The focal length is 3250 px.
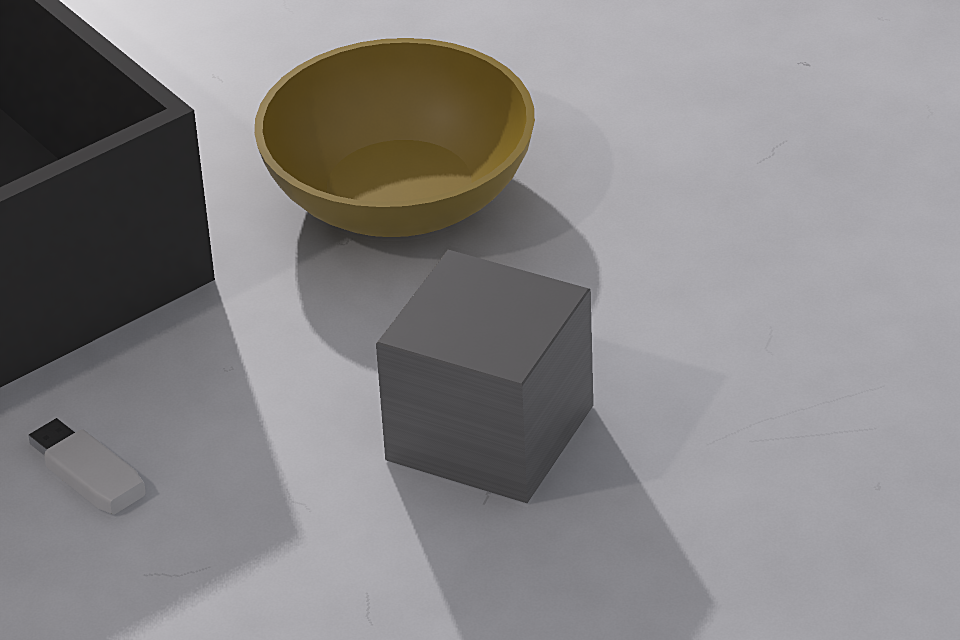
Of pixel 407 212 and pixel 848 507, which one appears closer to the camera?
pixel 848 507

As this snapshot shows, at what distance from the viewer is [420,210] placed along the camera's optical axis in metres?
1.13

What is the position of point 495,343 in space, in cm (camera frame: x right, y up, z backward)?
(0.5, -0.8, -104.0)

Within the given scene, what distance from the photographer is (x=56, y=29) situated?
1.15m

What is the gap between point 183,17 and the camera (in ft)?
4.19

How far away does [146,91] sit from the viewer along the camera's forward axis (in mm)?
1113

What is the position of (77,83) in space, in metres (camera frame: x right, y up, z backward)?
(-0.144, 0.084, -1.159)

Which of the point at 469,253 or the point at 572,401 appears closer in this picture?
the point at 572,401

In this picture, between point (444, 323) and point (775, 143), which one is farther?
point (775, 143)

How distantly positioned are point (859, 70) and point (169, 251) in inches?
11.05

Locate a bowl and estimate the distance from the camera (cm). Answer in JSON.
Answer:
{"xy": [395, 134], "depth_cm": 120.5}

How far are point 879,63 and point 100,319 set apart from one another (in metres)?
0.32

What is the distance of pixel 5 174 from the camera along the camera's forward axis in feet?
3.94

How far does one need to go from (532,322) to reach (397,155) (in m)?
0.17

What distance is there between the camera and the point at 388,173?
1.19 metres

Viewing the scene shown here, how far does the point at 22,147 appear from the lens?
1.21 m

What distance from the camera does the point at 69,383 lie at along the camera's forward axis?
3.652 ft

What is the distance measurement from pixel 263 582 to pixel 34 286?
140 millimetres
